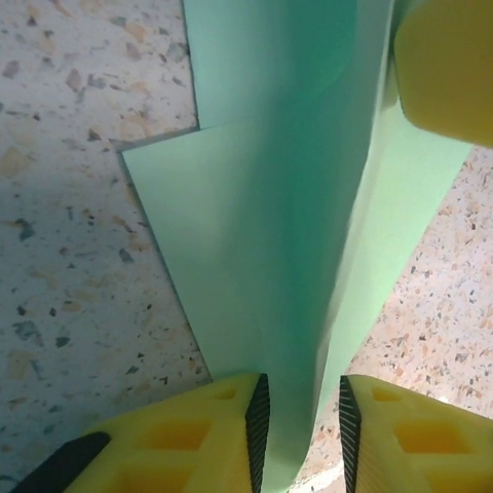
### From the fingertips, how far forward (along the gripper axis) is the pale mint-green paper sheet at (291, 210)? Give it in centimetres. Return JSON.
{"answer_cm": 2.1}

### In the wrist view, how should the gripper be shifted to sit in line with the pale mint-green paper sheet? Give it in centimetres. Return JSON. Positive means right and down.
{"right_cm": -0.3, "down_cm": -3.7}

